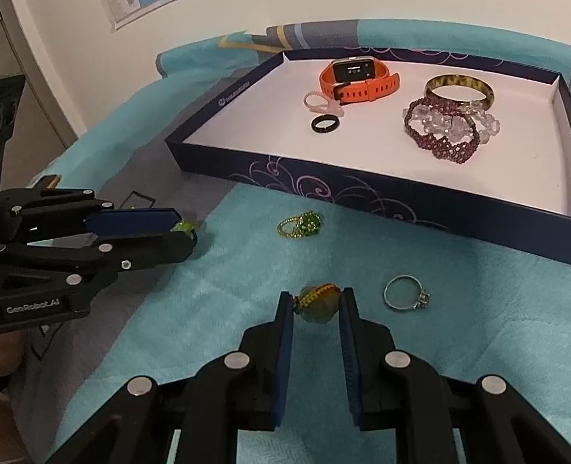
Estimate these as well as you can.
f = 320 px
From the viewpoint of this photo, the surface at 550,145 is 162 mm away.
Along the camera's viewing axis, the surface at 422,9 is 268 mm out.
The straight-line distance between the surface at 550,145 and the surface at 422,9 is 222 mm.
From the camera's viewpoint, the farther of the surface at 320,2 and the surface at 374,404 is the surface at 320,2.
Along the camera's viewing axis, the surface at 203,46 is 466 mm out.
The photo places the surface at 288,264 at a depth of 168 mm.
The depth of the surface at 444,344 is 115 mm.
